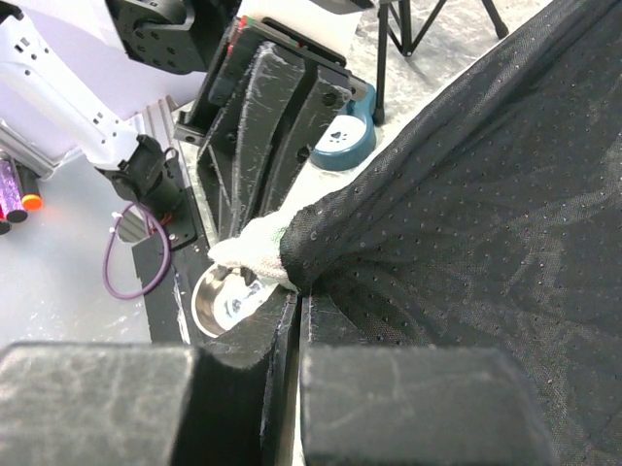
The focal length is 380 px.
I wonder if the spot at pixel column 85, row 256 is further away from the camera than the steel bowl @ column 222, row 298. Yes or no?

Yes

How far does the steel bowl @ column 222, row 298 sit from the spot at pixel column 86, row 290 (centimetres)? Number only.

25.6

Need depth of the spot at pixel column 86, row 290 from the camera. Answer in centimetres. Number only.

62.3

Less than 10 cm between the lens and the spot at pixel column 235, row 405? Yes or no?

Yes

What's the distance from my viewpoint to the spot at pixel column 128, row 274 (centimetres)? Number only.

61.6

